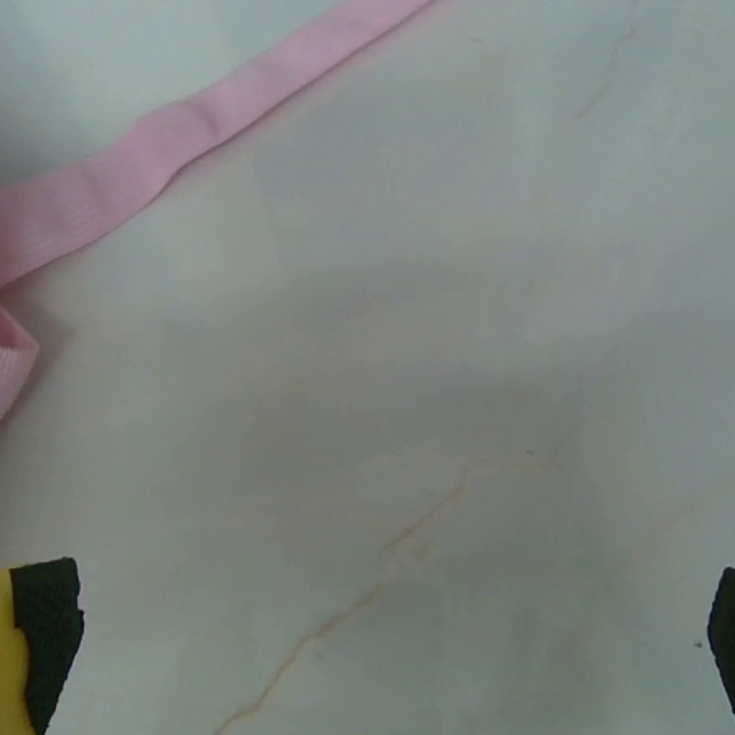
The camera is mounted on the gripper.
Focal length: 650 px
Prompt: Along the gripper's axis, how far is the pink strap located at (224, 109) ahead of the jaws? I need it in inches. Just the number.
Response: 6.1

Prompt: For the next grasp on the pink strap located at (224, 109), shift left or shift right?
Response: left

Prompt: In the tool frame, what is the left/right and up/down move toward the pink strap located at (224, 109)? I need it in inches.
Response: 2.2 to the left / 2.1 up

